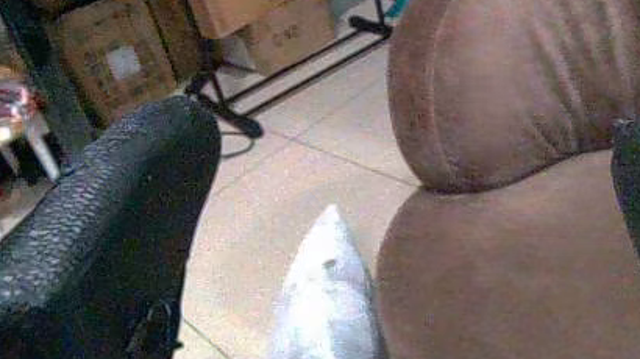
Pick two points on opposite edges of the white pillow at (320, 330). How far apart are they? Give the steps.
Physical span ≈ 12.3 cm
Edges: (276, 326), (380, 337)
Apparent span = √((380 − 276)² + (337 − 326)²) = 105 px
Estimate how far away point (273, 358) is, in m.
0.755
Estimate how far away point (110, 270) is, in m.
0.066
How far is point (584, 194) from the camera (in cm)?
76.9
